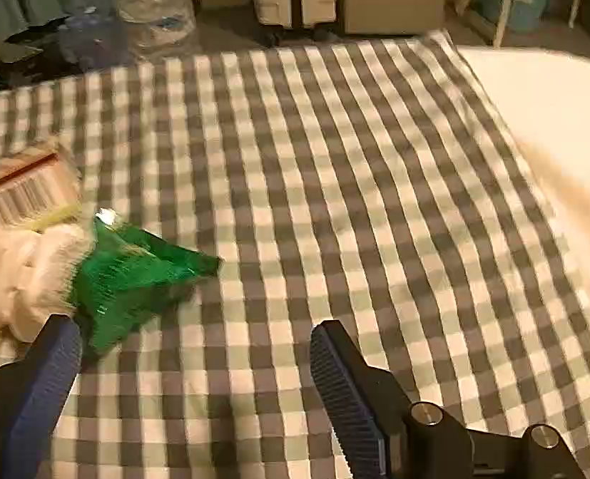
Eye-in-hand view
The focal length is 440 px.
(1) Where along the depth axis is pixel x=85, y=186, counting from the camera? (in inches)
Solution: 8.7in.
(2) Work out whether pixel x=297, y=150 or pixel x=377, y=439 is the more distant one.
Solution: Pixel x=297, y=150.
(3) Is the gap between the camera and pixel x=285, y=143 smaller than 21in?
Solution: Yep.
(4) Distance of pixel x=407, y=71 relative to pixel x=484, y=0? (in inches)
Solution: 67.1in.
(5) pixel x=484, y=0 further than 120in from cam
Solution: Nope.
